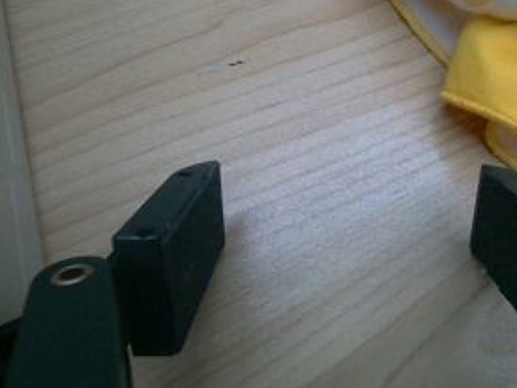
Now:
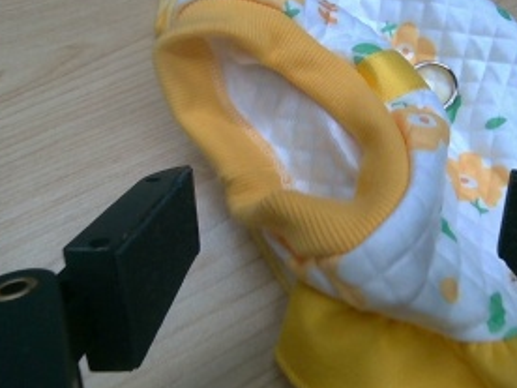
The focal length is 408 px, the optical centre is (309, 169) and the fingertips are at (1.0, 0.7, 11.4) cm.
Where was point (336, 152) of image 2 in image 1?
out of view
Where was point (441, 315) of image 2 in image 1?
out of view
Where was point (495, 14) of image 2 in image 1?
out of view
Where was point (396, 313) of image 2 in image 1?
out of view
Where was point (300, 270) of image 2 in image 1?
out of view
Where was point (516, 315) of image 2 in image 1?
out of view
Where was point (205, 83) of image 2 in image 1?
out of view
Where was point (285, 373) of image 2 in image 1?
[457, 104]
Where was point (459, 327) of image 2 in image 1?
out of view
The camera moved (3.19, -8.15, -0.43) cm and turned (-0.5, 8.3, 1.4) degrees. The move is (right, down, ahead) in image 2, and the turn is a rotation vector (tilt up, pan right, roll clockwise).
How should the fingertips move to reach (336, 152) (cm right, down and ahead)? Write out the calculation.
Match in image 1: out of view, so can't triangulate
Depth by eye ~ 12.5 cm
Right of the camera = (x - centre x) * depth / focal length = (336 - 309) * 12.5 / 408 = 0.8 cm
Down from the camera = (y - centre y) * depth / focal length = (152 - 169) * 12.5 / 408 = -0.5 cm
Offset = (right, down, depth) - fingertips = (0.8, -0.5, 12.5) - (1.0, 0.7, 11.4) = (-0.2, -1.2, 1.1) cm
Between the fingers? maybe
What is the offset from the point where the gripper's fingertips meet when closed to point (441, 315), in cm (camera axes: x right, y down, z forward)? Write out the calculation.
Match in image 1: out of view, so can't triangulate
Depth by eye ~ 10.9 cm
Right of the camera = (x - centre x) * depth / focal length = (441 - 309) * 10.9 / 408 = 3.5 cm
Down from the camera = (y - centre y) * depth / focal length = (315 - 169) * 10.9 / 408 = 3.9 cm
Offset = (right, down, depth) - fingertips = (3.5, 3.9, 10.9) - (1.0, 0.7, 11.4) = (2.5, 3.2, -0.5) cm
Between the fingers? no
